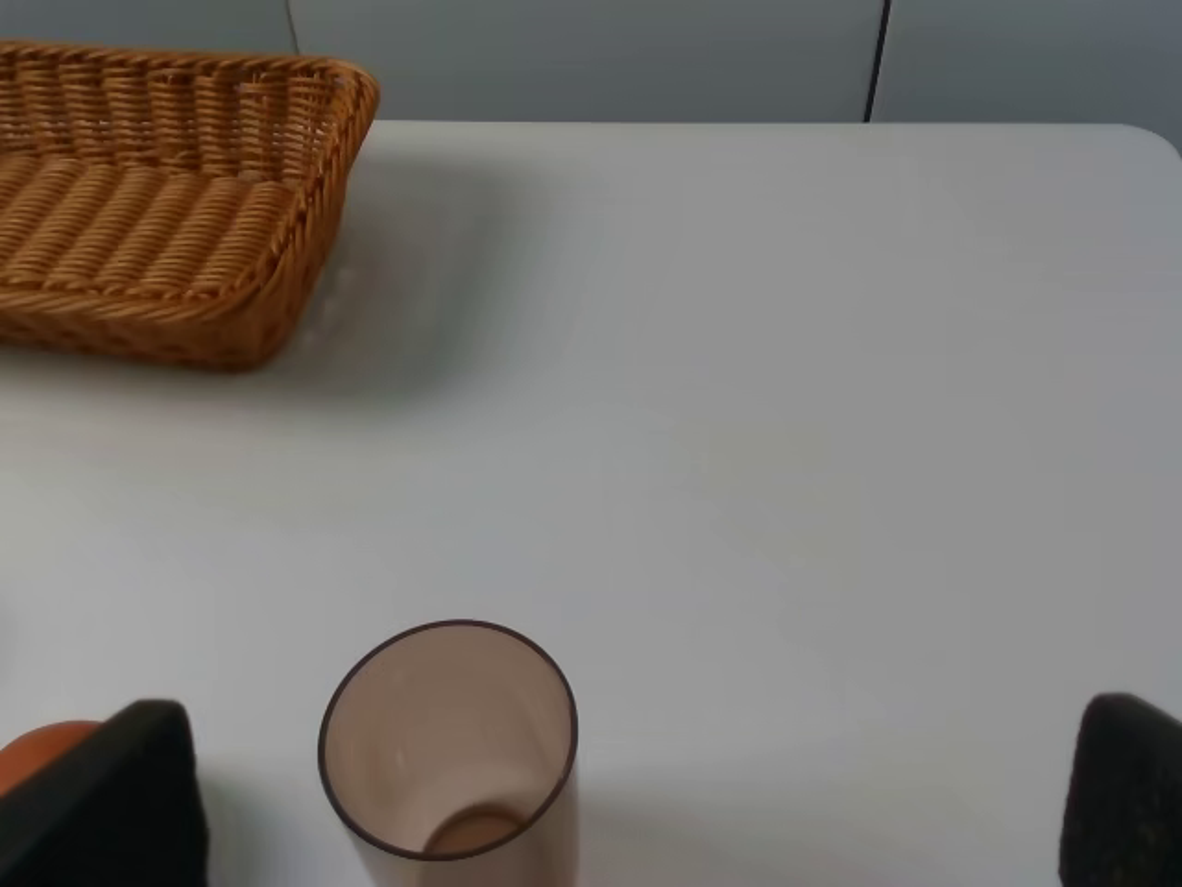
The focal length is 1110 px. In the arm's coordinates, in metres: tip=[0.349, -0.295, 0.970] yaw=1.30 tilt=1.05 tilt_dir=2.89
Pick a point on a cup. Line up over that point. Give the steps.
Cup: at (447, 754)
Spot straight below the gripper: below the picture
Error right in the picture ≈ -0.061 m
Error up in the picture ≈ 0.091 m
Picture right, in the arm's axes = (cos(yaw), sin(yaw)) = (cos(1.30), sin(1.30)) = (0.267, 0.964)
Picture up, in the arm's axes = (-sin(yaw), cos(yaw)) = (-0.964, 0.267)
Move = error right × picture right + error up × picture up = -0.061 × (0.267, 0.964) + 0.091 × (-0.964, 0.267) = (-0.104, -0.035) m
Goal = tip + move = (0.349, -0.295) + (-0.104, -0.035) = (0.245, -0.330) m
Length of the move = √((-0.104)² + (-0.035)²) = 0.110 m
Lined up to begin with (within 0.02 m)? 0.110 ≥ 0.02, so no
